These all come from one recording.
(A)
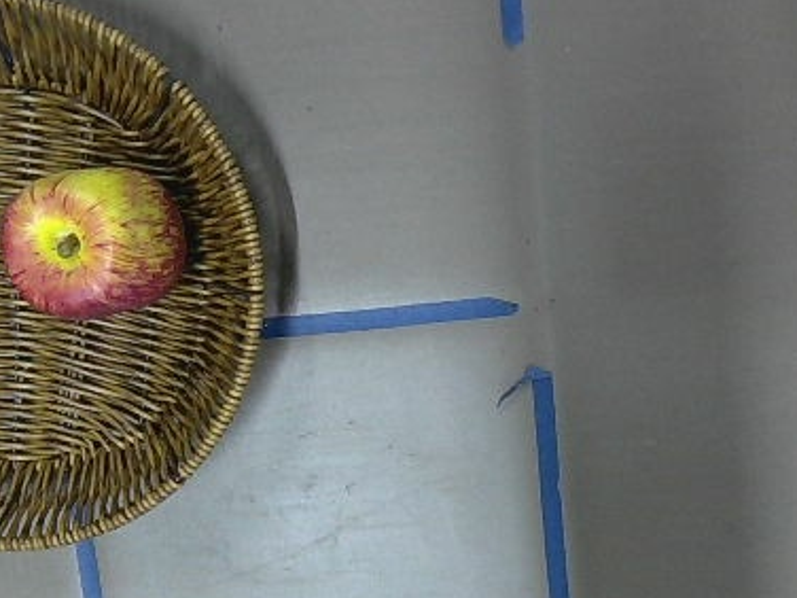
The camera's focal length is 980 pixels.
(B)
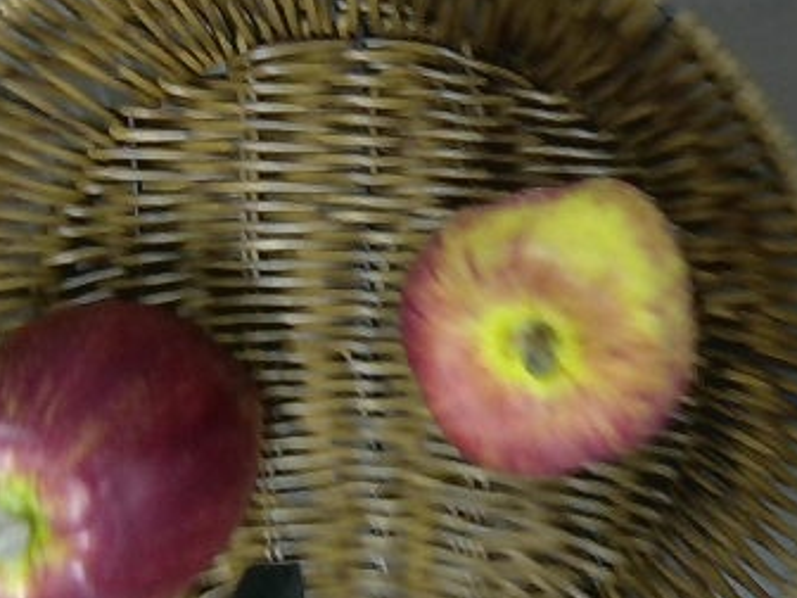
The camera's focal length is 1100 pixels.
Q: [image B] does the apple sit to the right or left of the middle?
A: right
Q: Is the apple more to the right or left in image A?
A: left
